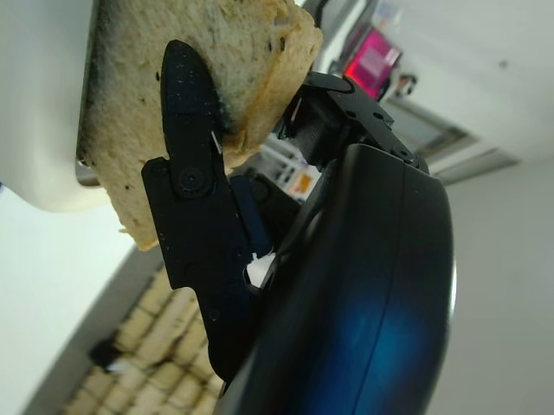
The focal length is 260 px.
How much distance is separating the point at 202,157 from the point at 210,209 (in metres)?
0.015

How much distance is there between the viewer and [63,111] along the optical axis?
10.4 cm

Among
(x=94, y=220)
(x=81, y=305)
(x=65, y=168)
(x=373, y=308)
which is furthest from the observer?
(x=81, y=305)

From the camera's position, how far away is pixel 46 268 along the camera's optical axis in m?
0.381

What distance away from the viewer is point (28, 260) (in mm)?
341

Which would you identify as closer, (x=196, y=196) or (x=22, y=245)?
(x=196, y=196)

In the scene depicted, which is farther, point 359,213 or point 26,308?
point 26,308

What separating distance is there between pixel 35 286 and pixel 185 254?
0.460 metres

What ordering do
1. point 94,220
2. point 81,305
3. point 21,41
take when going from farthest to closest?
point 81,305, point 94,220, point 21,41

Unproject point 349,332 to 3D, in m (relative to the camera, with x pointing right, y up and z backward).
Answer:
(0.016, -0.025, -0.051)

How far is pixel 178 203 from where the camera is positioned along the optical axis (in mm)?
72

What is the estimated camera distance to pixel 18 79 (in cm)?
9.2

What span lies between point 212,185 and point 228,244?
0.017 metres

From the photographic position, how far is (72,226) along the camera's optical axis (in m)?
0.384

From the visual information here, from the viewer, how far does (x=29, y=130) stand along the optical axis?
0.333 feet

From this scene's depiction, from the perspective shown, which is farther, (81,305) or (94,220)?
(81,305)

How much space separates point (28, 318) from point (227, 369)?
1.706 ft

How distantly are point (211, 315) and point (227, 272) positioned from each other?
0.011m

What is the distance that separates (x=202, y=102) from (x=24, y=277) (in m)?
0.432

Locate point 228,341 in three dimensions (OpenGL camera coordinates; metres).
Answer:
(-0.011, -0.036, -0.068)

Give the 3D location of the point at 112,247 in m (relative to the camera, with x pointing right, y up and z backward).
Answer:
(-0.316, -0.087, -0.523)

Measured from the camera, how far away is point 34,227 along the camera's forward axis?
0.320 m

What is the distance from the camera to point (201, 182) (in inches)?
2.88
